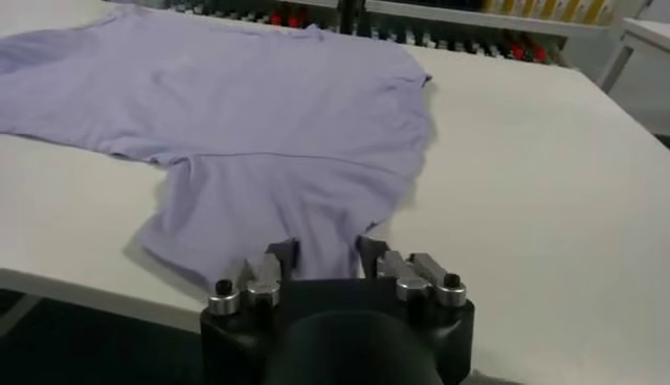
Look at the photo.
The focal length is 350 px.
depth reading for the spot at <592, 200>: 0.293 meters.
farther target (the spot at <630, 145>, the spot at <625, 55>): The spot at <625, 55>.
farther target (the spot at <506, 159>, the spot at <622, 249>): The spot at <506, 159>.
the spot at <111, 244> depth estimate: 0.218 meters.
